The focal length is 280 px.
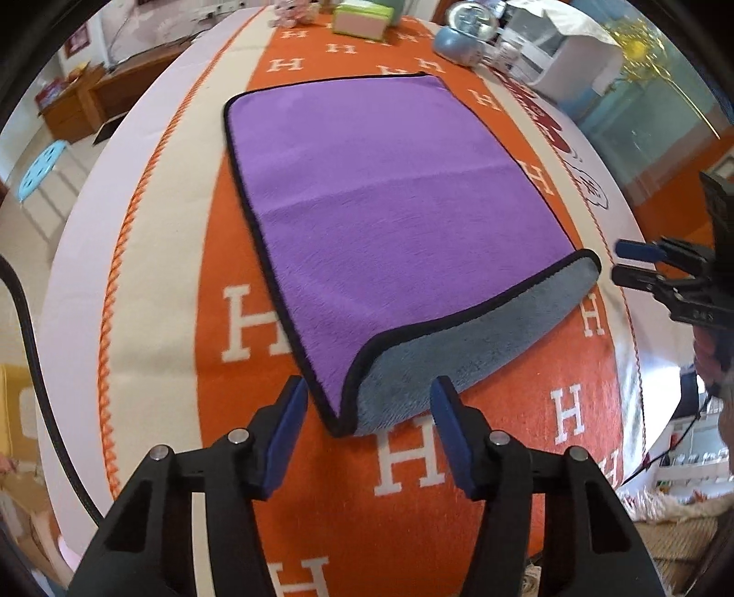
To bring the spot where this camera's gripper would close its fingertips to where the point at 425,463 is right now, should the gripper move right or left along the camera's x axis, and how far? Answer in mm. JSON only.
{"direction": "right", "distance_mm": 36}

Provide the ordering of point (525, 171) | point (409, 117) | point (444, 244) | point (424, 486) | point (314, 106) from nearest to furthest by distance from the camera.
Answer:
point (424, 486), point (444, 244), point (314, 106), point (409, 117), point (525, 171)

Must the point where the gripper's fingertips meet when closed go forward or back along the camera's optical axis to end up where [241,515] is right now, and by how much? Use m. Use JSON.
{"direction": "back", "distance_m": 0.083}

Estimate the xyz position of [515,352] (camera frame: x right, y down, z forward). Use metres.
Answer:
(0.100, 0.027, 0.168)

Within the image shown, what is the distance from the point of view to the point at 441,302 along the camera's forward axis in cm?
17.8

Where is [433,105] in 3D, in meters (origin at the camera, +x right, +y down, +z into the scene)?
(0.080, -0.242, 0.262)

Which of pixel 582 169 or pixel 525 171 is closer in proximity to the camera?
pixel 525 171

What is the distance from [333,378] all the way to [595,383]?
0.799 feet

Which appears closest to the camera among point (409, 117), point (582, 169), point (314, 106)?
point (314, 106)

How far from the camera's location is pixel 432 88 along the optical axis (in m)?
0.280

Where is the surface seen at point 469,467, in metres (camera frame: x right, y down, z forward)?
(0.030, 0.045, 0.068)

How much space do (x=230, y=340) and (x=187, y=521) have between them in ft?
0.355

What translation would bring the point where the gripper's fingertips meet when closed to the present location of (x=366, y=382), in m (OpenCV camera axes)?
(0.001, 0.000, 0.004)

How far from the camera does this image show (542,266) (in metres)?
0.214

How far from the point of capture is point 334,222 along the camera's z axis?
0.181 meters

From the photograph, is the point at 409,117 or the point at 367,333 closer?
the point at 367,333

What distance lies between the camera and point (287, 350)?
154mm

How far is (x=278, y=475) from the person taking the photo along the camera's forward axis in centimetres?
7.3

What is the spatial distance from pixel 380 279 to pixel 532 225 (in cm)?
17.2

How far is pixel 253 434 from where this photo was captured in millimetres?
77

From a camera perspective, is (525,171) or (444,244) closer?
(444,244)

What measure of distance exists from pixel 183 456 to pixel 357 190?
19.2cm

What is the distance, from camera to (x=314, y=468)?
0.448 feet

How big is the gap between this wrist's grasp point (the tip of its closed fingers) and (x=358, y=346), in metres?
0.032

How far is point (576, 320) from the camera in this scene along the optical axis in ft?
0.695

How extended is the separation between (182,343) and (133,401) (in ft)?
0.173

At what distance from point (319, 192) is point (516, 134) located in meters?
0.316
